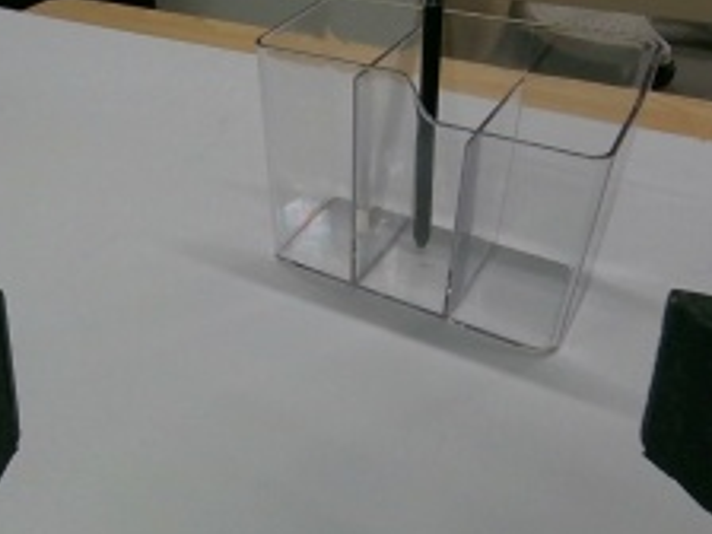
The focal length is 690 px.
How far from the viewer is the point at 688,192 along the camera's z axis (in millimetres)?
357

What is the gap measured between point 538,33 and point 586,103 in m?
0.031

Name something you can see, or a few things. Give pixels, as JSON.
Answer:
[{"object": "clear plastic divided holder", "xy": [459, 192]}]

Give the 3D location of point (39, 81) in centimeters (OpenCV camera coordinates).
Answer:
(-22.6, -13.4, 46.9)

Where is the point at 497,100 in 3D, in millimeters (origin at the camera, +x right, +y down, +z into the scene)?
(54, -66, 281)

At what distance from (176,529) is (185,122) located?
27.5cm

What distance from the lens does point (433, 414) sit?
0.246m

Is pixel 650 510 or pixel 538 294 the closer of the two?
pixel 650 510

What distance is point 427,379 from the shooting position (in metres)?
0.258

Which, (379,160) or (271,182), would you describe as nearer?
(379,160)

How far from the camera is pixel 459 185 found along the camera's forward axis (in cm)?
24.2

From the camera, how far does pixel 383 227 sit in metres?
0.270

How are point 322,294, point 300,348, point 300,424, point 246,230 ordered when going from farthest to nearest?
point 246,230 → point 322,294 → point 300,348 → point 300,424

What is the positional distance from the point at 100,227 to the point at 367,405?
0.556 feet

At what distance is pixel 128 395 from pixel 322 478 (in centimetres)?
8.0

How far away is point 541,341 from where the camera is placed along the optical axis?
0.875 ft

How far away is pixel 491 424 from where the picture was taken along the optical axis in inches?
9.60

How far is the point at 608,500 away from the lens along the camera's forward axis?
222mm
